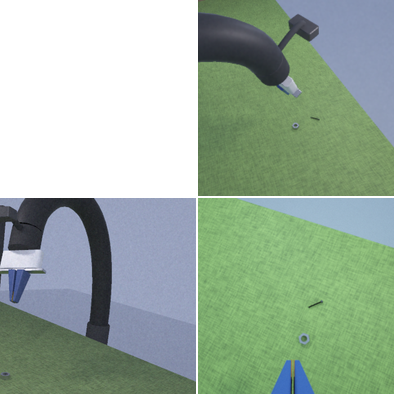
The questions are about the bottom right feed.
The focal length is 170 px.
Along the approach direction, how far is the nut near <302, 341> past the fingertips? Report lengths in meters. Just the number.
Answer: 0.155
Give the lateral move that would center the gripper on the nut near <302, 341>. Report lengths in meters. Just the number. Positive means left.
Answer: -0.017
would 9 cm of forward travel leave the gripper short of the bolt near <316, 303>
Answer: yes
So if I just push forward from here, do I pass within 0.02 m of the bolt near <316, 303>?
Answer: no
